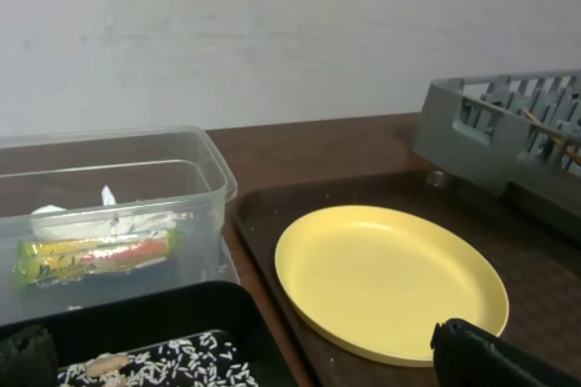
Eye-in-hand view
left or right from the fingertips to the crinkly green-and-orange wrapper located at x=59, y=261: left
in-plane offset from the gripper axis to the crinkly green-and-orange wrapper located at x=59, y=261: left by 4.6 inches / down by 3.0 inches
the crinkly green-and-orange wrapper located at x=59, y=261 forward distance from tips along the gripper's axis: 5.7 inches
